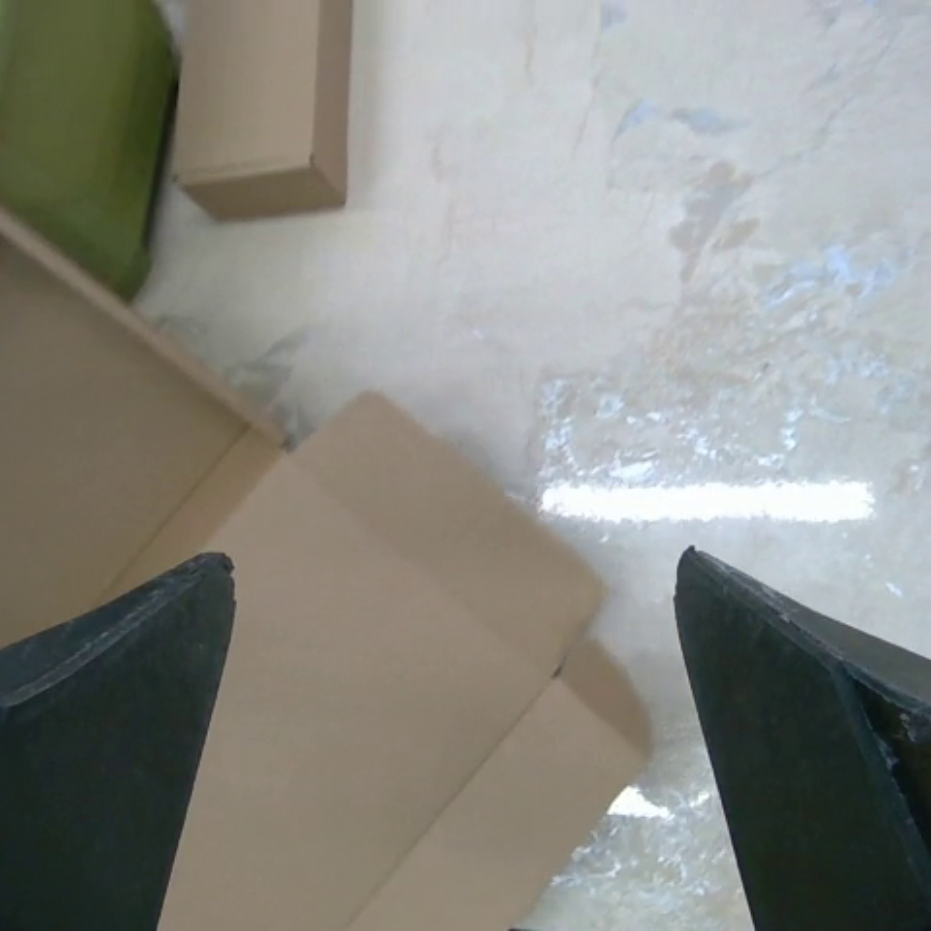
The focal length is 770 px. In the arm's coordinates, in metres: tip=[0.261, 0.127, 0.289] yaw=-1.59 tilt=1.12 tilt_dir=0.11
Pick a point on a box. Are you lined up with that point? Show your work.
Box: pixel (268, 66)
Spot straight below the gripper: (579, 621)
Gap right in the picture ≈ -0.167 m
Gap up in the picture ≈ 0.325 m
Picture right, in the arm's axes = (cos(yaw), sin(yaw)) = (cos(-1.59), sin(-1.59)) = (-0.019, -1.000)
Picture up, in the arm's axes = (-sin(yaw), cos(yaw)) = (1.000, -0.019)
Move = gap right × picture right + gap up × picture up = -0.167 × (-0.019, -1.000) + 0.325 × (1.000, -0.019) = (0.328, 0.161) m
New position = tip + move = (0.261, 0.127) + (0.328, 0.161) = (0.589, 0.288) m
Length of the move = √(0.328² + 0.161²) = 0.365 m
Lined up (within 0.02 m)? 0.365 ≥ 0.02, so no
